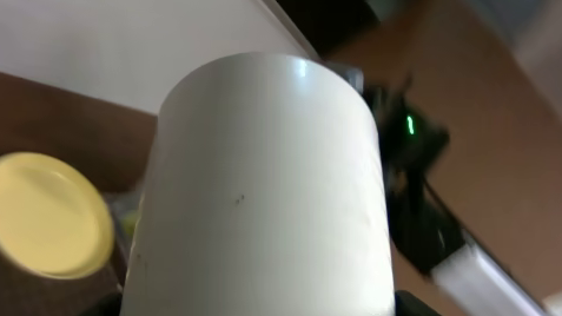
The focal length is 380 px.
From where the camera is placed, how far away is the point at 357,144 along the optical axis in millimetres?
98

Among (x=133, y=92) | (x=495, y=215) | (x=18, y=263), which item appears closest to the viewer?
(x=18, y=263)

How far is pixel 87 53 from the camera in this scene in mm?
627

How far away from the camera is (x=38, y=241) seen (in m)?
0.456

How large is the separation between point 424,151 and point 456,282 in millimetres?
136

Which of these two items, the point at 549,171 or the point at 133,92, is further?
the point at 549,171

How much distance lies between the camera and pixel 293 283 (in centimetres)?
6.9

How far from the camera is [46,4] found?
50.9 cm

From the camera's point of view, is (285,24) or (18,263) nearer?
(18,263)

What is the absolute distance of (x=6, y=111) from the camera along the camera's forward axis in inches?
20.96

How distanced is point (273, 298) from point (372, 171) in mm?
46

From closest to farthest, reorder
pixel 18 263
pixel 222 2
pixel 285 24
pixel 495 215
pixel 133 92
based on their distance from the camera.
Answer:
pixel 18 263
pixel 222 2
pixel 133 92
pixel 285 24
pixel 495 215

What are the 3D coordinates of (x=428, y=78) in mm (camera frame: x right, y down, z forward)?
(388, -210, 1059)

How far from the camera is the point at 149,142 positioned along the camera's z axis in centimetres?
82.9

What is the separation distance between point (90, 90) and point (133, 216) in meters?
0.285

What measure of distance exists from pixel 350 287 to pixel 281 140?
33 mm

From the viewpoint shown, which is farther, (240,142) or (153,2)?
(153,2)

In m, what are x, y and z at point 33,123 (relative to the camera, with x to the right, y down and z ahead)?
(-0.383, -0.054, 0.565)

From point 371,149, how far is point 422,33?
42.93 inches

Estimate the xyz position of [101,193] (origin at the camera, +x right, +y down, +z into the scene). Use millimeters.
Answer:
(-296, 59, 608)

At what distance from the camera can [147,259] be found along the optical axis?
7.7cm

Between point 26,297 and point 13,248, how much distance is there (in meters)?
0.061

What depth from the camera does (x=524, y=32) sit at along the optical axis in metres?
1.002
